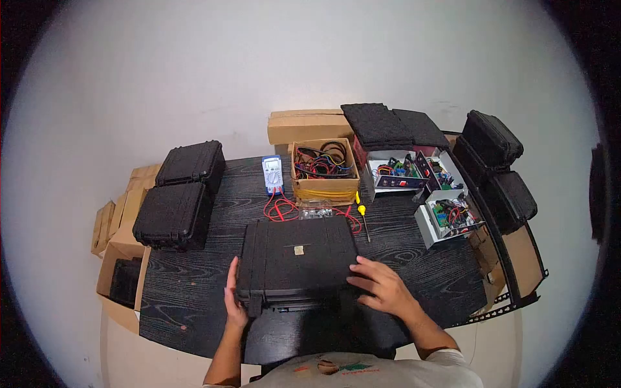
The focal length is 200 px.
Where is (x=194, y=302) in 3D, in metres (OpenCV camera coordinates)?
(-0.318, 0.321, 0.457)

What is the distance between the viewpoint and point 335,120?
3.342ft

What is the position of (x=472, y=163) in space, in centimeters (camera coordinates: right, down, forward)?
(66.6, -11.7, 56.0)

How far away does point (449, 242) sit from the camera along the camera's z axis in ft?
1.809

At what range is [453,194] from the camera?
54.5 centimetres

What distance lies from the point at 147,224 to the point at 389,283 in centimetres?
68.3

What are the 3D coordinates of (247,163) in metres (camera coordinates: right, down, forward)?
(-0.249, -0.137, 0.862)

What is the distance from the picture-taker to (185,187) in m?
0.593

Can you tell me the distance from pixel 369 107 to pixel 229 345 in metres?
0.892

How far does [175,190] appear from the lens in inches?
22.82

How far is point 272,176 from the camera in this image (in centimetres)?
68.3

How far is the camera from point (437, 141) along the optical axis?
651 mm

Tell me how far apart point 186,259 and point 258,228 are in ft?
0.936

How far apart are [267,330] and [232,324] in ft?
0.383

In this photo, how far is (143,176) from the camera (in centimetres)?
117.8

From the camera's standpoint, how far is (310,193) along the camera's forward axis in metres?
0.613

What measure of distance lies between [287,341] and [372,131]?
0.679 m

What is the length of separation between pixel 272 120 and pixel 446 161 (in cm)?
88.4
